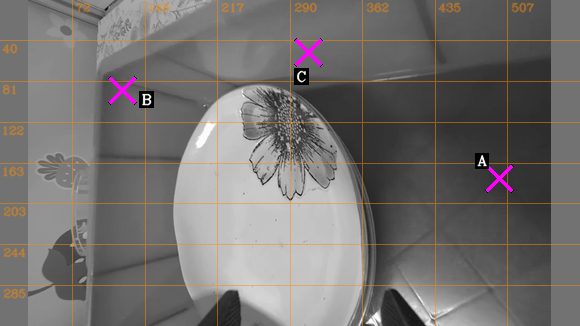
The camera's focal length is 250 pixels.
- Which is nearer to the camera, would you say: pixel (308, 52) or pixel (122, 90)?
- The closer one is pixel (308, 52).
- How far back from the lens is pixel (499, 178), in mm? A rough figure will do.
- Its depth is about 117 mm.
